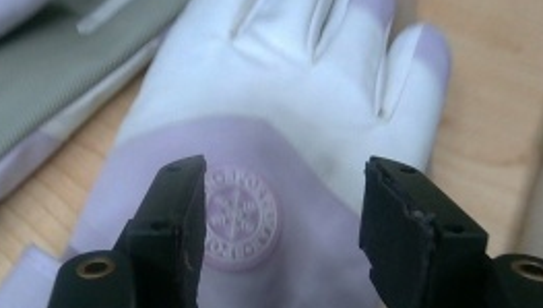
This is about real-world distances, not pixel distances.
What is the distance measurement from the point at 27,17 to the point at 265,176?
0.121 meters

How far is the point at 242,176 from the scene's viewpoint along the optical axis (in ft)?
0.432

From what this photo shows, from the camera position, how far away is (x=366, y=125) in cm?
15.0

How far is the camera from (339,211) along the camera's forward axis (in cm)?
13.8

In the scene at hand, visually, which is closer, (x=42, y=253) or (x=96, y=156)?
(x=42, y=253)

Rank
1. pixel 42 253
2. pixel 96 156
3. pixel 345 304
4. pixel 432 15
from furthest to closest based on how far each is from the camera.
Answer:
pixel 432 15, pixel 96 156, pixel 42 253, pixel 345 304

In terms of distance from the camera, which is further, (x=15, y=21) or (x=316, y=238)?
(x=15, y=21)

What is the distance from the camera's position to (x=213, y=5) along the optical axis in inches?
6.81

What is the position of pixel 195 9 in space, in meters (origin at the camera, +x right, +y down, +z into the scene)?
(-0.030, -0.057, 0.177)

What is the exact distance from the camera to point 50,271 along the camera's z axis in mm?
152

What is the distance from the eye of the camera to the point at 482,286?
7.3 cm

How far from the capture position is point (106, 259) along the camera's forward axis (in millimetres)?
69

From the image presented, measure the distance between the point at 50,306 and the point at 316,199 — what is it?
0.300 ft

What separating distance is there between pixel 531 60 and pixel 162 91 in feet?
0.571

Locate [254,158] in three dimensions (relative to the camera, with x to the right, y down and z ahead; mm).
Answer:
(-5, 1, 135)

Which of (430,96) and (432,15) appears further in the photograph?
(432,15)

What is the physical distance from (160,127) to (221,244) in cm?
4.4

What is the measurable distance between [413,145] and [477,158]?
0.056 meters

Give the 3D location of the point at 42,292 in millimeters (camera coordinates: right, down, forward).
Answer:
(-79, 48, 147)

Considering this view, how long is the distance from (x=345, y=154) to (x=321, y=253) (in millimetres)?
33

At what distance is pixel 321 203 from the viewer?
13.8cm

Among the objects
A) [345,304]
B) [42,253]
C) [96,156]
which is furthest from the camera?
[96,156]

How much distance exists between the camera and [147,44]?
0.194 meters
